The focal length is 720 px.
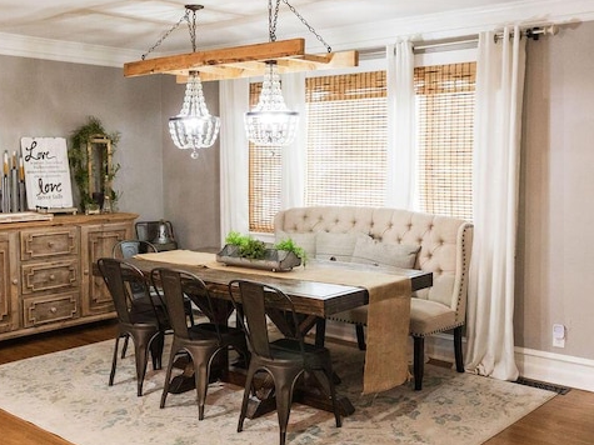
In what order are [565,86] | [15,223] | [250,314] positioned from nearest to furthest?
[250,314], [565,86], [15,223]

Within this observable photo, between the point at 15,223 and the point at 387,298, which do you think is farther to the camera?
the point at 15,223

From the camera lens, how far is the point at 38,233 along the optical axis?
5.51m

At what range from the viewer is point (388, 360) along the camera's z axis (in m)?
4.05

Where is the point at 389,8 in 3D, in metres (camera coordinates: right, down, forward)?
(0.61, -1.42, 4.77)

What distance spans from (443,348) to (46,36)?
396 cm

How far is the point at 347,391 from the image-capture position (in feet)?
14.6

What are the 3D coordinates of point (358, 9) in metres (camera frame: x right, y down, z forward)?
(0.41, -1.41, 4.79)

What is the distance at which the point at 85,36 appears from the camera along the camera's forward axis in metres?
5.79

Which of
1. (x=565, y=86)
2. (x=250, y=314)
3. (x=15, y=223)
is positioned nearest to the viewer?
(x=250, y=314)

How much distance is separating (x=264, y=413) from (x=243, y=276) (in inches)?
31.4

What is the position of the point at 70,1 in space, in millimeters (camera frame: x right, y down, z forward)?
(-1410, -1374, 4466)

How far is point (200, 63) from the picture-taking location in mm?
4036

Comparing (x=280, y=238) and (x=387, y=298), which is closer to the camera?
(x=387, y=298)

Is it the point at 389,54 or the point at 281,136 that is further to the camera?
the point at 389,54

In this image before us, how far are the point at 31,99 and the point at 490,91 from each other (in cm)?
369

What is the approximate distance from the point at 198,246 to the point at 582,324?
3.56 m

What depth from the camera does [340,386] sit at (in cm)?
454

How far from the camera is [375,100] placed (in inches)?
217

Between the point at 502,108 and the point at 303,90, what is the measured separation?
1.74 metres

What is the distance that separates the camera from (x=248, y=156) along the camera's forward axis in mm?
6321

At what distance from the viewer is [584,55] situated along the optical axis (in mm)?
4477

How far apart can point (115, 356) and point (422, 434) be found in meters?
1.97
